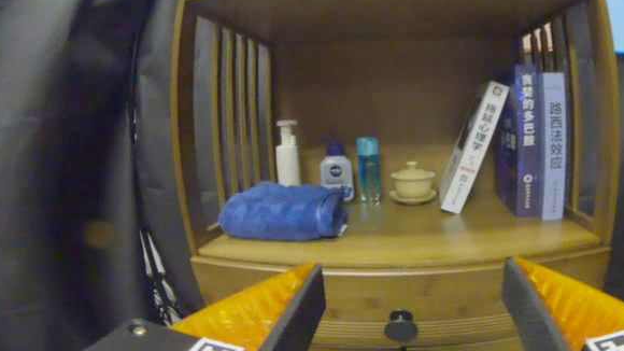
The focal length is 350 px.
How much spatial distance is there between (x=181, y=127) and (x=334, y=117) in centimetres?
37.1

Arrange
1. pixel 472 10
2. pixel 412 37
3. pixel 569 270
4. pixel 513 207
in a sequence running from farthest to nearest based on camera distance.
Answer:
1. pixel 412 37
2. pixel 513 207
3. pixel 472 10
4. pixel 569 270

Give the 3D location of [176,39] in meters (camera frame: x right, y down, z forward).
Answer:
(-0.190, -0.190, 0.409)

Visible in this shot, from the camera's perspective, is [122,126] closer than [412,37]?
No

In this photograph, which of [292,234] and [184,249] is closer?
[292,234]

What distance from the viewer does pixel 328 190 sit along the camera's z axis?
55.5 cm

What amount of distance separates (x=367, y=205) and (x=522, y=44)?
488 mm

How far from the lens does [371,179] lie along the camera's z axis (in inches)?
25.88

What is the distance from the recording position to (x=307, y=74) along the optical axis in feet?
2.378

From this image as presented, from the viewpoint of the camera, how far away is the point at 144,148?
0.842 meters

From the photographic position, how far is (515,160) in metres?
0.469

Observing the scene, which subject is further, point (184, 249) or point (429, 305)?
point (184, 249)

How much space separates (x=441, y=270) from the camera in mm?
371

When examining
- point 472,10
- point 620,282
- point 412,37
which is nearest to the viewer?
point 472,10

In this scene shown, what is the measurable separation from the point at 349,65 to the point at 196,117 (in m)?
0.409

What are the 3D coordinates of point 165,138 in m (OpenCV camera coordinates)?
(-0.373, -0.090, 0.823)

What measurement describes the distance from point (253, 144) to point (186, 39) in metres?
0.287

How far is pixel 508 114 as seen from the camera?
0.490 m

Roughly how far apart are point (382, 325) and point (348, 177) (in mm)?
351

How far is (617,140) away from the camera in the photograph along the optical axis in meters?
0.294

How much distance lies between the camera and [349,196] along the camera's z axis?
2.257ft

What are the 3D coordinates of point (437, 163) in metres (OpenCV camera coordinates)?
(0.255, -0.027, 0.689)
